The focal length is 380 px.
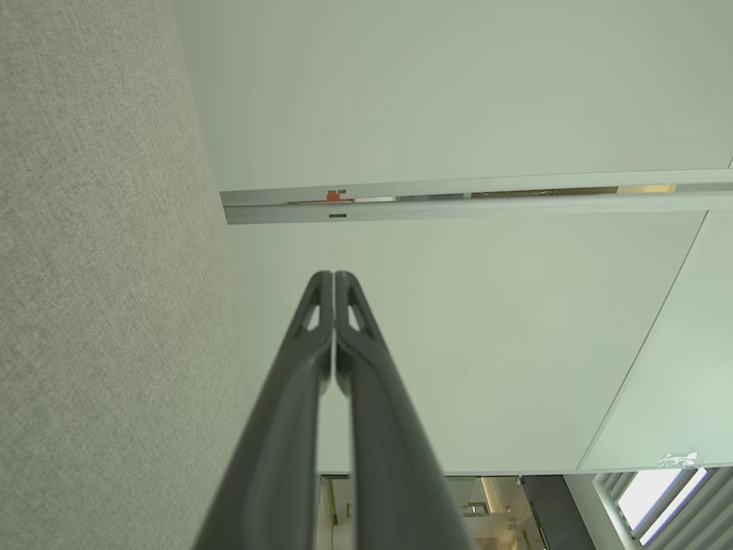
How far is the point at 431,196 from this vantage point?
74.6 centimetres

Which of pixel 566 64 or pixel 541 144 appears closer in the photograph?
pixel 566 64

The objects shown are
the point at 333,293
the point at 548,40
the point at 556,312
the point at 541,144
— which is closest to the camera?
the point at 333,293

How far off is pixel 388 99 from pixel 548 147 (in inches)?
12.02

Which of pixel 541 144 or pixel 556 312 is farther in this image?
pixel 556 312

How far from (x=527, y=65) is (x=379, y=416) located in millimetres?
715

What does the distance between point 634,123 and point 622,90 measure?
67mm

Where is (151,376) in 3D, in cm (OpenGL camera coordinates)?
(-14.9, -7.1, -24.3)

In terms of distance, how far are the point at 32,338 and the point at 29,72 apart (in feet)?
0.408

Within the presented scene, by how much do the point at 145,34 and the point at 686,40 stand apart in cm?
79.6

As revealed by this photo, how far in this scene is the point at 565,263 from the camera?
2.765 ft

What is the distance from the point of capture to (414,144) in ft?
2.232

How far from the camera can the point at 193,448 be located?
301mm

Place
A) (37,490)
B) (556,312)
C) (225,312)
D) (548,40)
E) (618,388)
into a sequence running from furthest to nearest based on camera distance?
(618,388), (556,312), (548,40), (225,312), (37,490)

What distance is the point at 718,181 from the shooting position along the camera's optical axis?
75.2cm

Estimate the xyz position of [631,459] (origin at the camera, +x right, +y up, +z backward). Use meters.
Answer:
(0.824, -0.575, -1.237)

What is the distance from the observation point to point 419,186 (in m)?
0.725

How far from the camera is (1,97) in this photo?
0.436 feet

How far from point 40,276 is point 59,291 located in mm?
13

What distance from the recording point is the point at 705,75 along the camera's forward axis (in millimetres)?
645

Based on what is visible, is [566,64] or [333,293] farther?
[566,64]

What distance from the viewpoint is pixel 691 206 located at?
780mm

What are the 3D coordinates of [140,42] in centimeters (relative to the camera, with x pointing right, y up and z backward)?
(-16.1, 16.7, -23.8)
